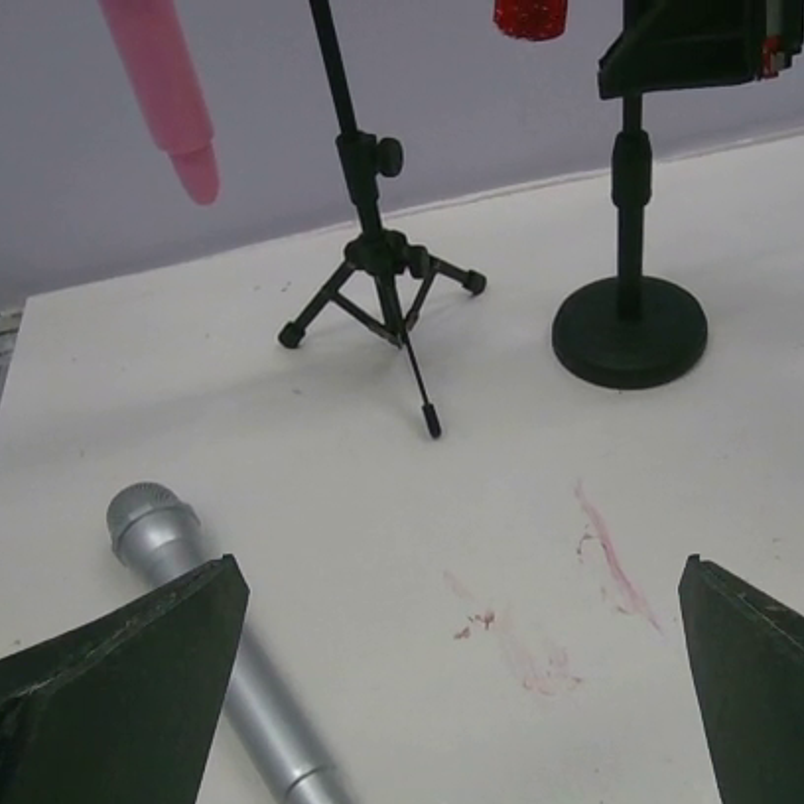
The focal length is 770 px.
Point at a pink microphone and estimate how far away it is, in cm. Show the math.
Pixel: (184, 138)
Opposite edges: (140, 107), (198, 84)
Apparent size = sqrt((198 - 140)^2 + (107 - 84)^2) = 62 px
Actual size ≈ 3.2 cm
Distance from the camera = focal length * actual size / apparent size = 770 * 3.2 / 62 = 39.7 cm
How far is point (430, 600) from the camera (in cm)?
43.5
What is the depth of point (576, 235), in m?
0.650
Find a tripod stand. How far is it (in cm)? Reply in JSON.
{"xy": [381, 255], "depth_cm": 49.3}
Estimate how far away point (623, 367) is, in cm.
52.2
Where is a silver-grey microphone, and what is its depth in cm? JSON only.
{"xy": [154, 527], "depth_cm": 43.3}
